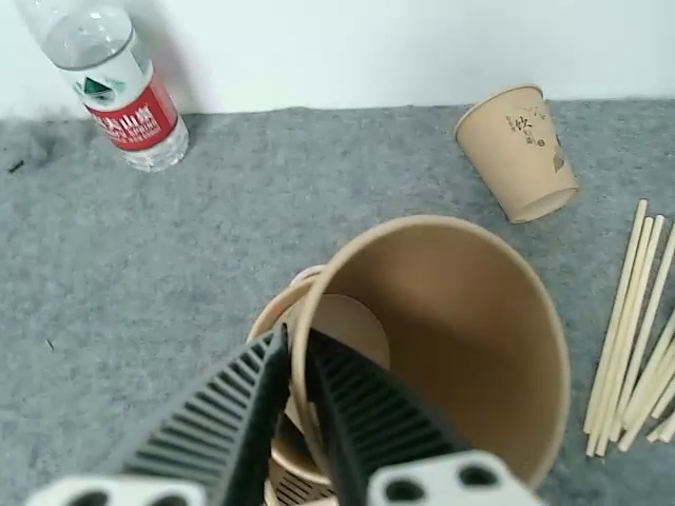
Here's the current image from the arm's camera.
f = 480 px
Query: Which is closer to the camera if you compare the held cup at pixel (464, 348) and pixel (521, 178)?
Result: held cup at pixel (464, 348)
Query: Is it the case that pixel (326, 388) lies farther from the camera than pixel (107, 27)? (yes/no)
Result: No
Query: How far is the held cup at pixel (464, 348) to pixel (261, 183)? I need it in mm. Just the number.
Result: 283
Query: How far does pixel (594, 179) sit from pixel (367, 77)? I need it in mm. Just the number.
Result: 208
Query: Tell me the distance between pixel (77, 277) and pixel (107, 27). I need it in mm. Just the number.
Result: 194
